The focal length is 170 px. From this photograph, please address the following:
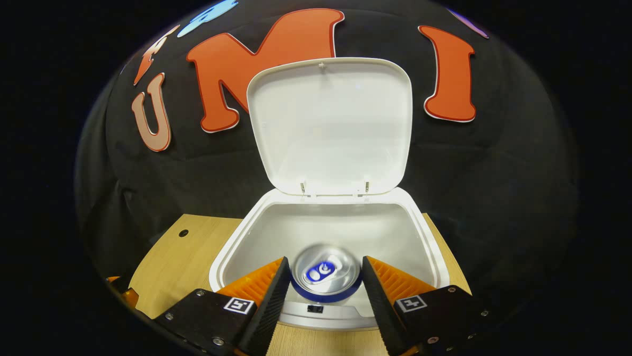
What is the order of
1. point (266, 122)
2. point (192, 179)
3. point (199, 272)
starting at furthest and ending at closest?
point (192, 179)
point (199, 272)
point (266, 122)

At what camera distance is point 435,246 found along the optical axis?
0.116 m

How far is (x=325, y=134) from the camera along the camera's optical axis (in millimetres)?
193

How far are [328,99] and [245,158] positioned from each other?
0.303 meters

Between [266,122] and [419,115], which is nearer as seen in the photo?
[266,122]

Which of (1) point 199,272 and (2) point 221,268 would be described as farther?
(1) point 199,272

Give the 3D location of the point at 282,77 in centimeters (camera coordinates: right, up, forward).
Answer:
(-3.8, 12.8, 15.8)

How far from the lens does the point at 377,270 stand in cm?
10.6

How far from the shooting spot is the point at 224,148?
383 mm

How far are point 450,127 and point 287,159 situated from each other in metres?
0.370

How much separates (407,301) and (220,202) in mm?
629

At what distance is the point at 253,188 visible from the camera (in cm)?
47.4

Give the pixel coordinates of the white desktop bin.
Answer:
[406,226]

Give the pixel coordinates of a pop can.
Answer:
[326,272]

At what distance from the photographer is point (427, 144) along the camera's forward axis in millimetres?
330

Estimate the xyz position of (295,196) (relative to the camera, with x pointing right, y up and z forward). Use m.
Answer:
(-0.030, -0.029, 0.240)

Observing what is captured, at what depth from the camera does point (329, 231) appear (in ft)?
0.859

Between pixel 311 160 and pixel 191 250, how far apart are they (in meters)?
0.599

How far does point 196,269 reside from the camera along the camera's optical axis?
1.187 feet
